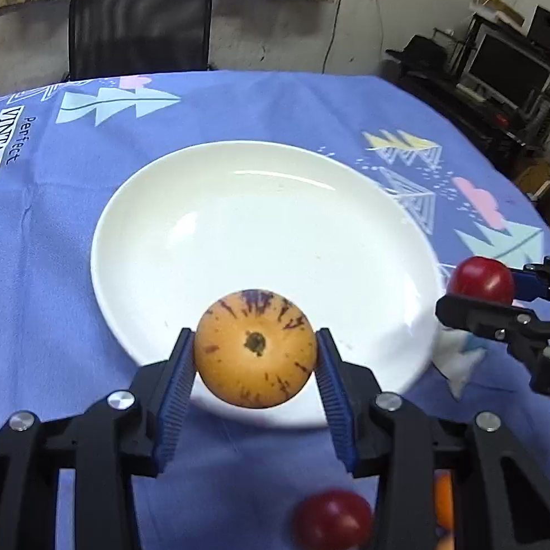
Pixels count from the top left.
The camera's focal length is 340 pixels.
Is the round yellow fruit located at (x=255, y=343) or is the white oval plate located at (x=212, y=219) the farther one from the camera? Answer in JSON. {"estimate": "white oval plate"}
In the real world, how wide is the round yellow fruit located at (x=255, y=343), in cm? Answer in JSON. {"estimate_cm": 4.1}
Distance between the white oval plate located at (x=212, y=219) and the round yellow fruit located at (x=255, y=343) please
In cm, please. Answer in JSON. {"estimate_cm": 18.5}
